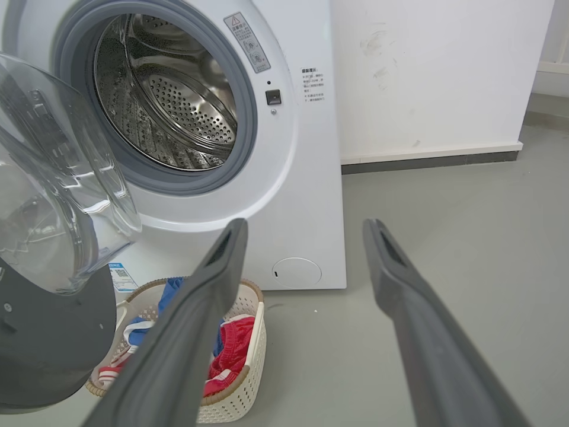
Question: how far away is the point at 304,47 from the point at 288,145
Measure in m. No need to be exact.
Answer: I get 0.15 m.

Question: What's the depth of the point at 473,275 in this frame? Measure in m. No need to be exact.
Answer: 0.69 m, roughly.

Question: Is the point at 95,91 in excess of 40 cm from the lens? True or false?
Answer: true

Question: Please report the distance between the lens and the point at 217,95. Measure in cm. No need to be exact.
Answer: Looks like 84 cm.

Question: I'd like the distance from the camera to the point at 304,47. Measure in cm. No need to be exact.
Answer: Roughly 39 cm from the viewpoint.

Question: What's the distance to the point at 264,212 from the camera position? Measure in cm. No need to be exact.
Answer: It's roughly 58 cm from the lens.

